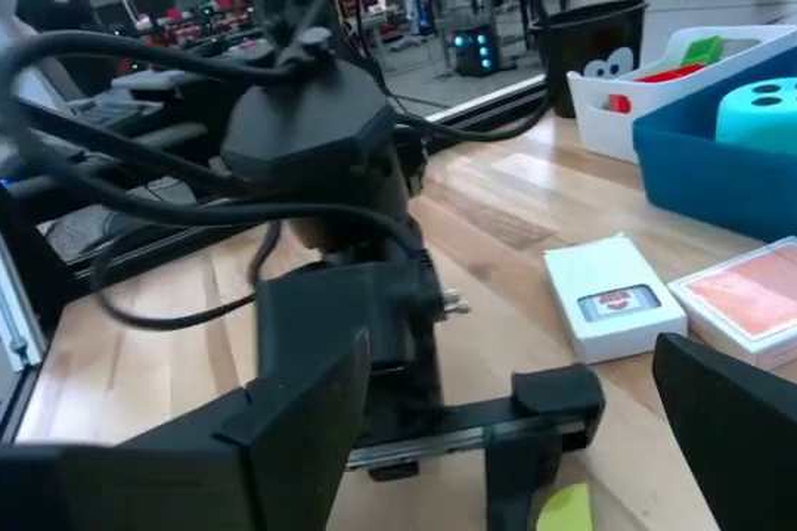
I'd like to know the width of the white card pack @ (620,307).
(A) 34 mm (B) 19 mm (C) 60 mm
C
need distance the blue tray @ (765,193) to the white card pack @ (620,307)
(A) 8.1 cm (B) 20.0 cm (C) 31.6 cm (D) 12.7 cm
D
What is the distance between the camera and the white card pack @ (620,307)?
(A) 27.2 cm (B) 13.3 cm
A
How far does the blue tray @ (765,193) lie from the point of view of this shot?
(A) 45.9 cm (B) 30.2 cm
B
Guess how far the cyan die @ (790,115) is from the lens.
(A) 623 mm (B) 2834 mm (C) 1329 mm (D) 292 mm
D
